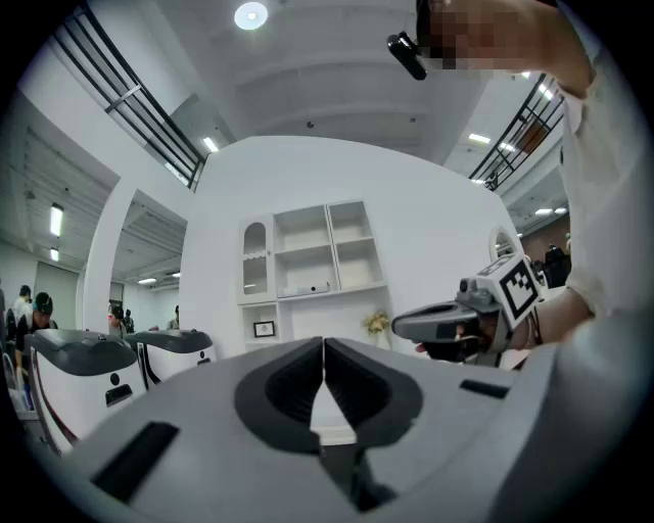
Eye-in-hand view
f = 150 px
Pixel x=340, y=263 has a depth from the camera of 1.24 m.
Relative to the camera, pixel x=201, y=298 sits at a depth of 1.25 m.
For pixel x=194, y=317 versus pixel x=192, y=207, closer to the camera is pixel x=194, y=317.
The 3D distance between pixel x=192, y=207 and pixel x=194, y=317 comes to 1.40 m.
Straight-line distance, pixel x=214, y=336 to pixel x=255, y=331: 0.53 m.
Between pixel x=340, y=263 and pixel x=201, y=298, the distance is 1.38 m.
